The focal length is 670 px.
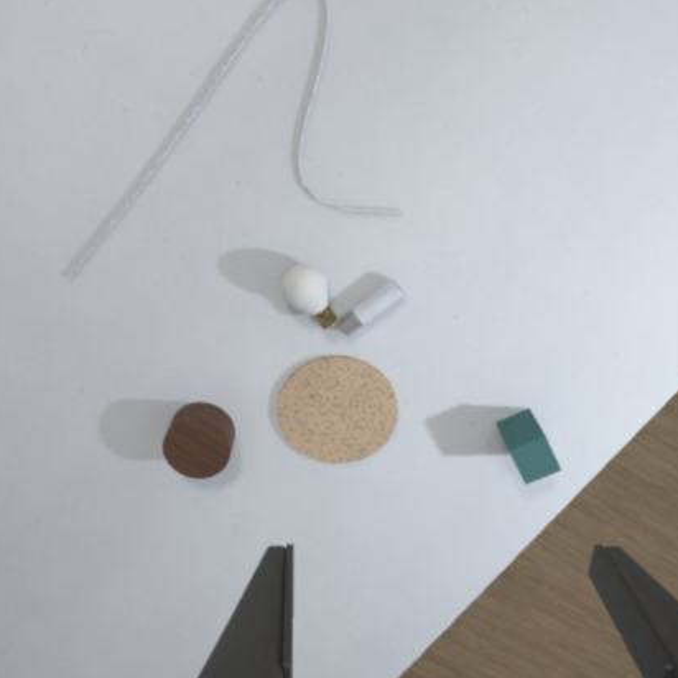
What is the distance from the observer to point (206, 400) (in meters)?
0.509

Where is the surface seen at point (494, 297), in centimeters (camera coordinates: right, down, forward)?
(10.9, -3.0, 48.0)

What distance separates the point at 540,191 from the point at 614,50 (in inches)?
3.65

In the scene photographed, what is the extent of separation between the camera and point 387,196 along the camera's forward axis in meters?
0.450

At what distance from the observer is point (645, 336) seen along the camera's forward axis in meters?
0.495

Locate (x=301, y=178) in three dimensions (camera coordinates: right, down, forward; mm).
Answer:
(-25, -107, 441)

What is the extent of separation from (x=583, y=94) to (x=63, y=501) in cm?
49.2

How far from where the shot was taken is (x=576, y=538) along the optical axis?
5.411 ft

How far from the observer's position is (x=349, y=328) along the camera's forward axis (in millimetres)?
472

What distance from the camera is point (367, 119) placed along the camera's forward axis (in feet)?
1.412

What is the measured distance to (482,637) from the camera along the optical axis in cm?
177.1

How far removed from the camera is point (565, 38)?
415 mm
